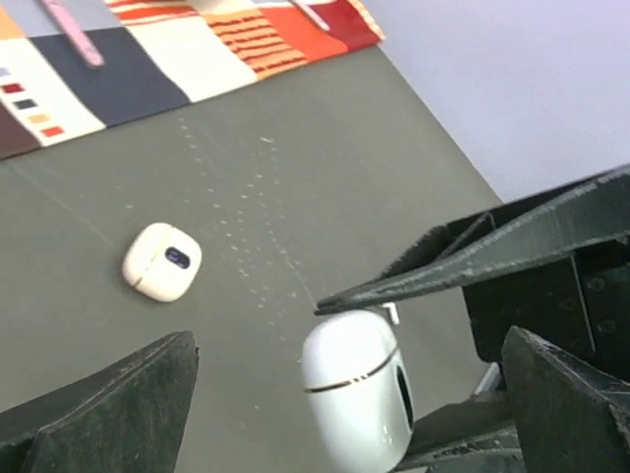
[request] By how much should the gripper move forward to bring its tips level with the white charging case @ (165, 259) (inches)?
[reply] Roughly 5.9 inches ahead of the tips.
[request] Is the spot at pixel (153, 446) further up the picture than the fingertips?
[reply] No.
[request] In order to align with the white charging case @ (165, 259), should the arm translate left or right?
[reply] The answer is left.
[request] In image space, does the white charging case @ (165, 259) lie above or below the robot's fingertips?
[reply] In the photo, the white charging case @ (165, 259) is above the robot's fingertips.
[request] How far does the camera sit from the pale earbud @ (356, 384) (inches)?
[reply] The pale earbud @ (356, 384) sits about 5.3 inches away.
